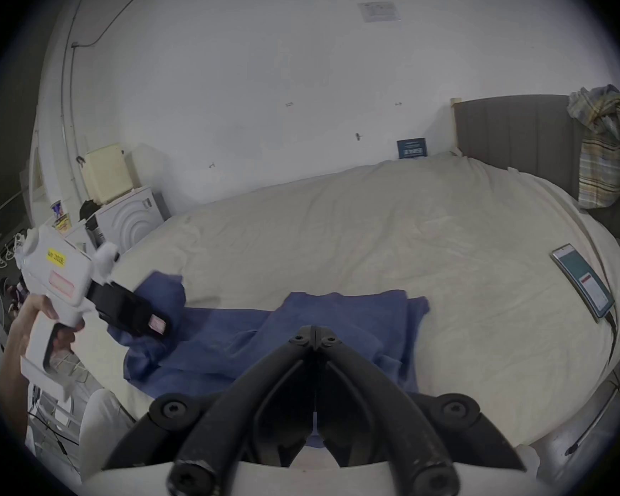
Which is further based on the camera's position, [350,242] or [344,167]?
[344,167]

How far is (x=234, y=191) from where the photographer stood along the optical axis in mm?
1299

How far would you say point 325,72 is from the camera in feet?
2.726

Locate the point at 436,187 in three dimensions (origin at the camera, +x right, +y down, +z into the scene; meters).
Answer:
(0.370, -0.174, 0.501)

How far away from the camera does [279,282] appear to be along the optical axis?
35.2 cm

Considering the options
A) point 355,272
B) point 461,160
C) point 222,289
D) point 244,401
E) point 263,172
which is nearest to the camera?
point 244,401

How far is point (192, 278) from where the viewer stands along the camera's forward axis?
43.6 centimetres

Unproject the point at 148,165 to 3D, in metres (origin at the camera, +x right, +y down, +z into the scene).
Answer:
(-1.397, -0.688, 1.283)

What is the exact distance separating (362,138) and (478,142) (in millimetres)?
629

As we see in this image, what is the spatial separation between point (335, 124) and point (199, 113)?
0.917m

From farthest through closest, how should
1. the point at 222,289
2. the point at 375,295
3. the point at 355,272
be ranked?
the point at 222,289 > the point at 355,272 > the point at 375,295

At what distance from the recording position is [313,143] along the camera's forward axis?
106.5cm

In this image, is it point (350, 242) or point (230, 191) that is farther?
point (230, 191)

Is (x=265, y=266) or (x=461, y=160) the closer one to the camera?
(x=265, y=266)

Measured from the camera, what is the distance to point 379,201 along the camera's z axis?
524mm

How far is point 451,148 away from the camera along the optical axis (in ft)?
2.920

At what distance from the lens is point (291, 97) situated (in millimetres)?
935

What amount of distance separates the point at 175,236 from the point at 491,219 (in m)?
1.096

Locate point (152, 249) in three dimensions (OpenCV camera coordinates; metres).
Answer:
(-0.700, 0.017, 0.728)

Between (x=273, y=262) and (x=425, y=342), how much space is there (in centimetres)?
31.3

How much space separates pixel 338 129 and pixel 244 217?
74.0cm

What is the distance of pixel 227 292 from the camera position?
1.181 feet

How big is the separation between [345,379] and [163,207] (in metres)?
1.974
